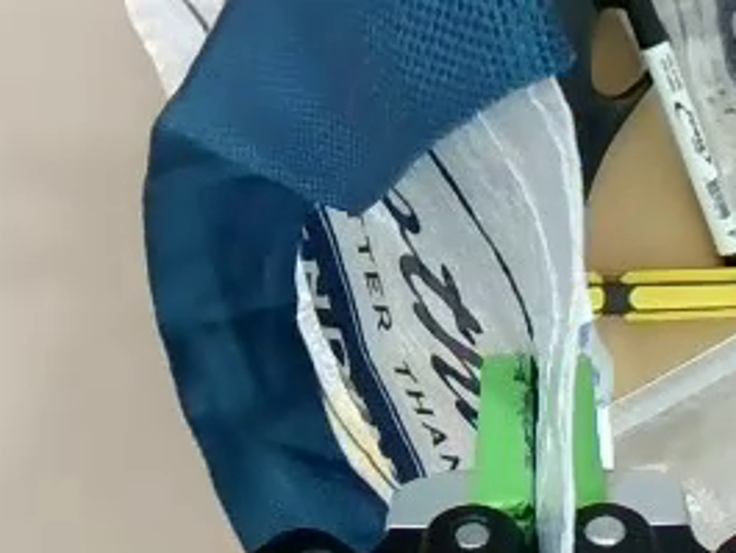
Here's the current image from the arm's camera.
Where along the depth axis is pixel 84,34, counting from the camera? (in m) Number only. 0.361
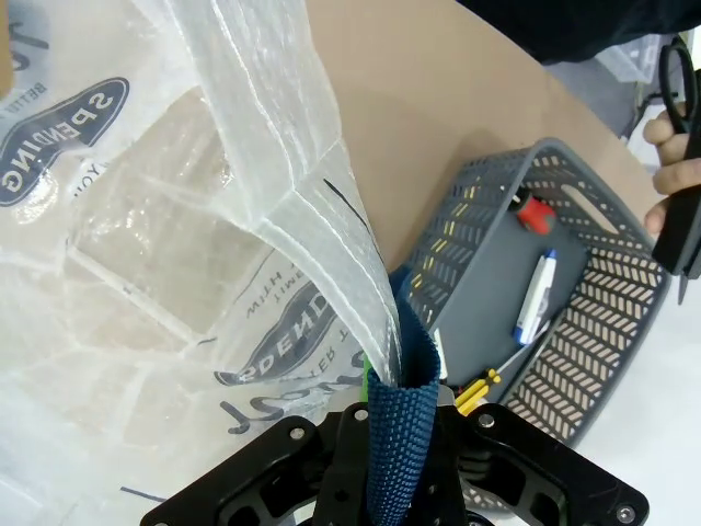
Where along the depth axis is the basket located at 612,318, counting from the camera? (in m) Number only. 0.352
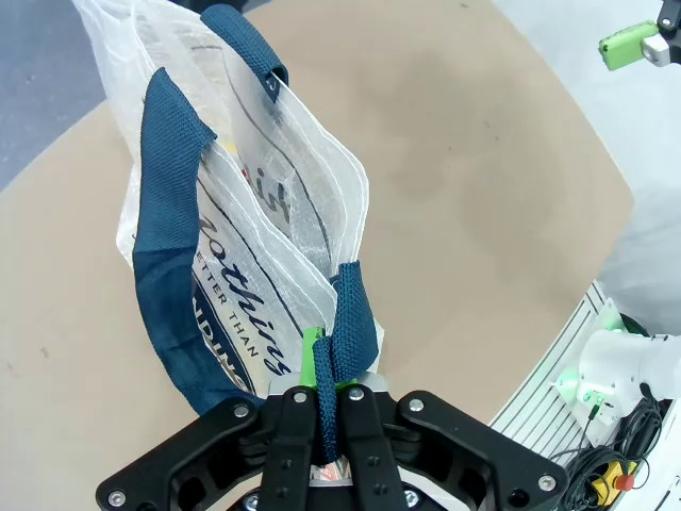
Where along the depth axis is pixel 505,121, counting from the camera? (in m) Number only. 0.479
